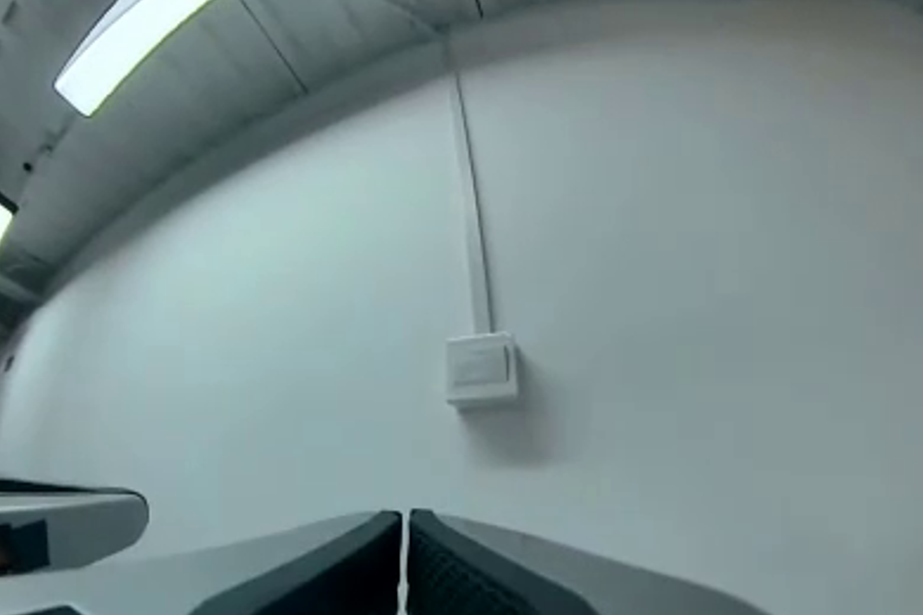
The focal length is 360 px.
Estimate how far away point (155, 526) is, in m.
0.602
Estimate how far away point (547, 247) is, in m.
0.504
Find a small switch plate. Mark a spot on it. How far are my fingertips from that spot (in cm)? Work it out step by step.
Where the fingertips would meet: at (391, 510), depth ≈ 10.7 cm
Small switch plate: at (483, 365), depth ≈ 42.7 cm
Forward = object depth − fingertip depth = 42.7 − 10.7 = 32.0 cm
Right of the fingertips ≈ 9.2 cm
Down from the fingertips ≈ -2.5 cm
Distance = √(forward² + right² + down²) = √(32.0² + 9.2² + (-2.5)²) = 33.4 cm
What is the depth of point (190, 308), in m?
0.844
